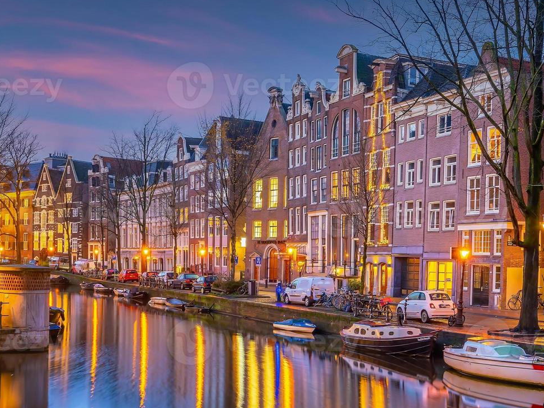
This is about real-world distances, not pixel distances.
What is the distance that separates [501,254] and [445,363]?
14898mm

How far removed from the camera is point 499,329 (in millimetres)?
28423

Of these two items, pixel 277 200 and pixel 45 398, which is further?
pixel 277 200

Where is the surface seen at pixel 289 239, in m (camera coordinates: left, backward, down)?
(-1.66, -63.79, 3.49)

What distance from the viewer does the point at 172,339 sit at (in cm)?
3628

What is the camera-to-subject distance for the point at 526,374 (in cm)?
2307

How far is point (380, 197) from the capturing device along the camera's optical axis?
160ft

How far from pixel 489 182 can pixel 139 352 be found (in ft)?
80.1

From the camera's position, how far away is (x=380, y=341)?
3095 centimetres

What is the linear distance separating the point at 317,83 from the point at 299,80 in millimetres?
3904

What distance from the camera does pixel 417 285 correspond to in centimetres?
4821

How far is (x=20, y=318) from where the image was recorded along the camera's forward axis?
90.3 ft

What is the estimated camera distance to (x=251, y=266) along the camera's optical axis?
70.0 meters

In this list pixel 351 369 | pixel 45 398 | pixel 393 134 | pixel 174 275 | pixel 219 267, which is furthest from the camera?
pixel 219 267

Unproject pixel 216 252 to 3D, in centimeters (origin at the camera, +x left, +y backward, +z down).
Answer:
(651, -7562, 567)

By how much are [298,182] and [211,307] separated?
19312 millimetres

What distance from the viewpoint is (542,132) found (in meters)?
26.6

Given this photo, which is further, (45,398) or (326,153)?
(326,153)

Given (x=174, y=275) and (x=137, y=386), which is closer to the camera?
(x=137, y=386)

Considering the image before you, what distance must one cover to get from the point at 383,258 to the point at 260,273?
20725mm

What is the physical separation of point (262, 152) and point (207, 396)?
4172 centimetres

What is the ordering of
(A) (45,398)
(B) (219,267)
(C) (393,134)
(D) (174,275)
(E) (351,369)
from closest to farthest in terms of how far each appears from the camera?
1. (A) (45,398)
2. (E) (351,369)
3. (C) (393,134)
4. (D) (174,275)
5. (B) (219,267)

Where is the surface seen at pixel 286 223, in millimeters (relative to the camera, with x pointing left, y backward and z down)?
(-1474, -65595, 1999)
